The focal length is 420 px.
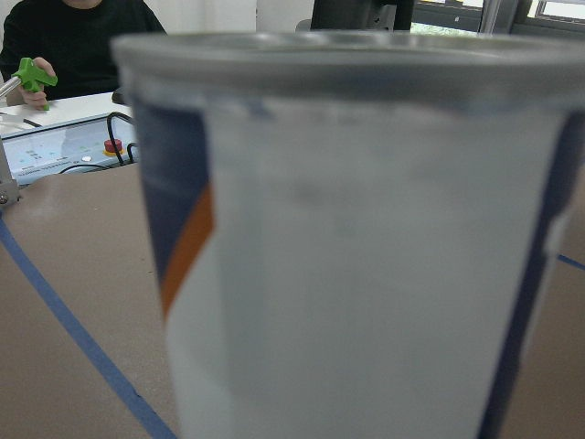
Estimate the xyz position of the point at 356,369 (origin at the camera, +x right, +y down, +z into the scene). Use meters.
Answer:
(0.022, 0.050, 0.143)

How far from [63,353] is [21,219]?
0.20 meters

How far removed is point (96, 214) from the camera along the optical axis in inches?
17.35

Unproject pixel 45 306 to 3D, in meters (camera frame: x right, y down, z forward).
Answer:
(-0.190, 0.066, 0.324)

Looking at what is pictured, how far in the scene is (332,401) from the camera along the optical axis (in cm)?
14.2

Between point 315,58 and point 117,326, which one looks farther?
point 117,326

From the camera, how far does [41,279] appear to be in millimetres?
350

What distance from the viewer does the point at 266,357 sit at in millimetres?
142

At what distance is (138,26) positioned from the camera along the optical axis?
1.25m

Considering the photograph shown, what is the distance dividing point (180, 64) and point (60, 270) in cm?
27.3

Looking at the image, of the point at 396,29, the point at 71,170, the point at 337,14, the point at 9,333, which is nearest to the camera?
the point at 9,333

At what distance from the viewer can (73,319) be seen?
0.32m

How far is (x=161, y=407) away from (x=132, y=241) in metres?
0.19

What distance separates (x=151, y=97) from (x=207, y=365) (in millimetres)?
105

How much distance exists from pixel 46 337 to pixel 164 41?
0.23m

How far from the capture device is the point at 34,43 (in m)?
1.06

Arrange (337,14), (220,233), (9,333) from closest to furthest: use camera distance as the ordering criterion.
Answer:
(220,233), (9,333), (337,14)

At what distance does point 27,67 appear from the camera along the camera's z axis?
936 mm

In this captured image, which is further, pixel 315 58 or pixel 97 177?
pixel 97 177

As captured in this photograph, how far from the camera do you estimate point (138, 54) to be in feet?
0.74

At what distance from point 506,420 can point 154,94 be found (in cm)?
27.7

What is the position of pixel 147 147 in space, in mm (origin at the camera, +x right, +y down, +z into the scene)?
(-57, -29, 167)

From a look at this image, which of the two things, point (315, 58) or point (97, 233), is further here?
point (97, 233)
